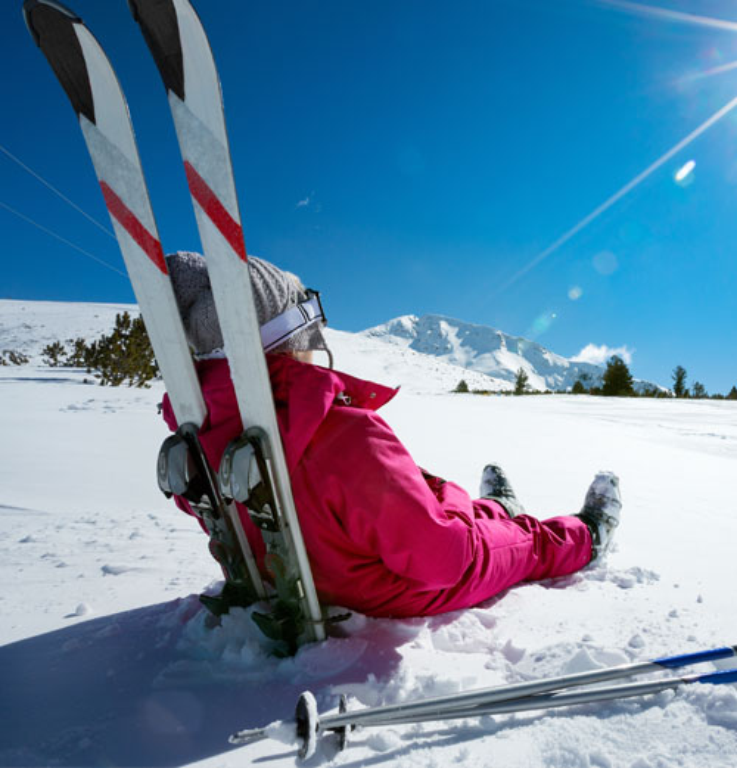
**Would the black ski boot at 602,512 be farther from the viewpoint than the gray knit beanie?
[1] No [2] Yes**
2

**camera to point 70,44 distance pls
[1] 142.7 cm [2] 86.8 cm [3] 52.8 cm**
2

**Quick check: how far is the gray knit beanie at 264,299 from the black ski boot at 602,512?
[1] 63.3 cm [2] 38.2 cm [3] 174.2 cm [4] 105.0 cm**
4

**What depth does the camera see point 286,643 at?
[1] 161.9 cm [2] 87.8 cm**
2

**Checking: how far is point 286,643 from point 118,148?
[1] 45.9 cm [2] 89.1 cm**
2

**What distance separates point 162,9 from the camera?
[1] 143.0 cm [2] 80.8 cm [3] 253.2 cm [4] 45.6 cm**
2

**Say the depth of point 118,148.
[1] 155.0 cm [2] 91.5 cm**
2

**Could you tell me how far apart point 162,9 and point 70,44 really are?
[1] 85.0 cm [2] 30.9 cm [3] 51.3 cm [4] 18.7 cm**
4

